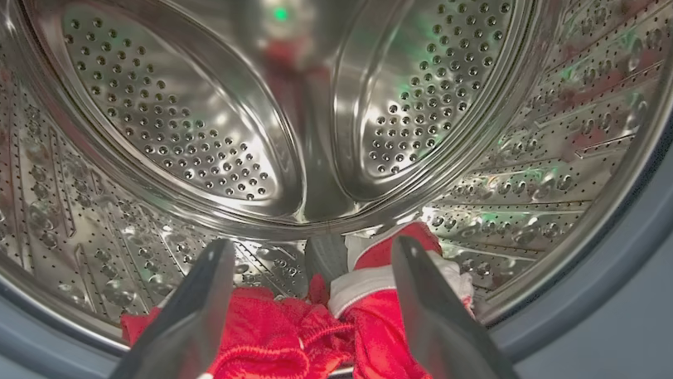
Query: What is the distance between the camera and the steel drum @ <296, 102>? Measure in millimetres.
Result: About 434 mm.
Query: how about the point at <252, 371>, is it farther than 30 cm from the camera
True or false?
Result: False.
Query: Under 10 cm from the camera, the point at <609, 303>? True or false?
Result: False.
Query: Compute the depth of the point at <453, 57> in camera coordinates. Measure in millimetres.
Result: About 401 mm.
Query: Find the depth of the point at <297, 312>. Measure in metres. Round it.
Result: About 0.23 m.
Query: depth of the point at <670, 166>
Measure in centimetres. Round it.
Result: About 14 cm.
